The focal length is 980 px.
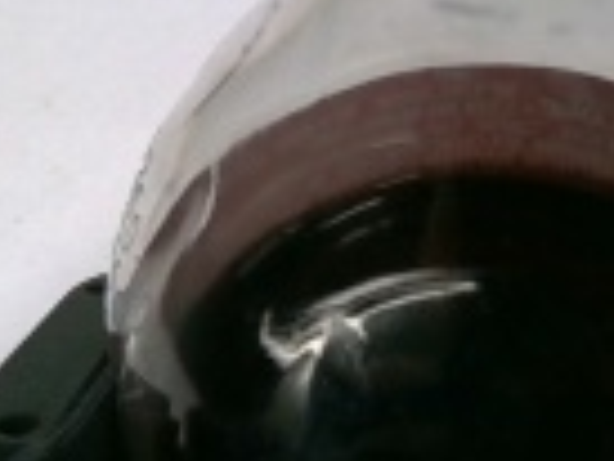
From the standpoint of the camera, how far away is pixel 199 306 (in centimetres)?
7.4

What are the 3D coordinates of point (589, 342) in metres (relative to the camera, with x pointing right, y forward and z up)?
(0.019, 0.063, -0.007)

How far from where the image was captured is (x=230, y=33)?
298 millimetres

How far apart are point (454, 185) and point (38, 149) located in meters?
0.22

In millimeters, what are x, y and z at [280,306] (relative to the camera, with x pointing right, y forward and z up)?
(-2, 70, -5)

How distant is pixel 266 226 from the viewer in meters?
0.07

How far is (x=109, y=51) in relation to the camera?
0.962 ft

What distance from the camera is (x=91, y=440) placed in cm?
8.3

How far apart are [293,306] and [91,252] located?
18.3 cm

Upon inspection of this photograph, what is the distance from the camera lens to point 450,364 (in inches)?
2.52

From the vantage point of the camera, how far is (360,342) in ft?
0.22

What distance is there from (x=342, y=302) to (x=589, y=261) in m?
0.02

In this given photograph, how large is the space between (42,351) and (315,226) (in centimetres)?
3.5

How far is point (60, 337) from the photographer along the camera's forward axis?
0.09 m

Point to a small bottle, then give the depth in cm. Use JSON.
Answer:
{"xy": [526, 431], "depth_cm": 6.3}
